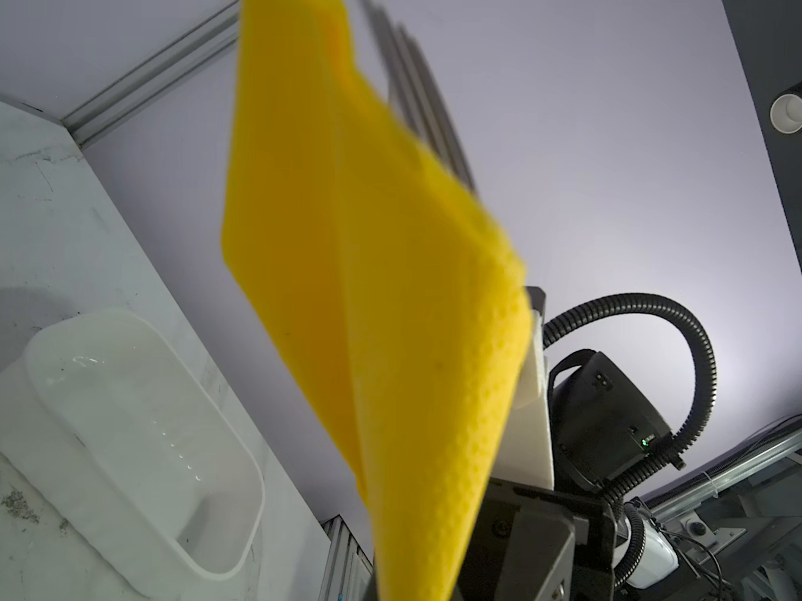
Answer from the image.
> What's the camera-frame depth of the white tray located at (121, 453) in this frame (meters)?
Roughly 0.385 m from the viewpoint.
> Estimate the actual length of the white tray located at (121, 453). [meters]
I make the white tray located at (121, 453) about 0.241 m.
